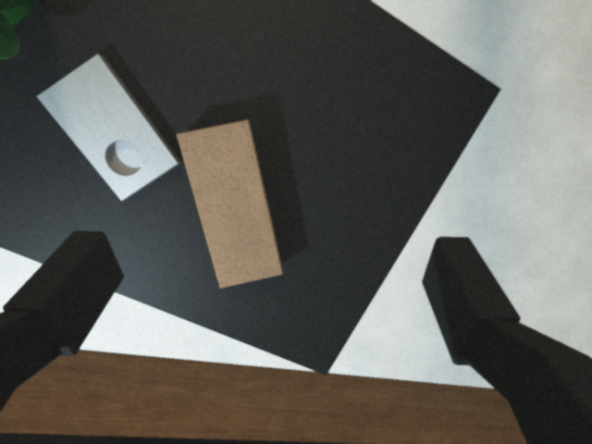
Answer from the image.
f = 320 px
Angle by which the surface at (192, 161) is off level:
0 degrees
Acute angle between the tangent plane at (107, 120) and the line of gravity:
90 degrees
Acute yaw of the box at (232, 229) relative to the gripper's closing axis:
78 degrees
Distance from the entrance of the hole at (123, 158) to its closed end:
0.3 inches
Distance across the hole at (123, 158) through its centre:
1.0 inches
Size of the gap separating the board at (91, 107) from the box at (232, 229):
0.3 inches
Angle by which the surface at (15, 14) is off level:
90 degrees
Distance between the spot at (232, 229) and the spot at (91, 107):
4.7 inches
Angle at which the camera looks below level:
75 degrees
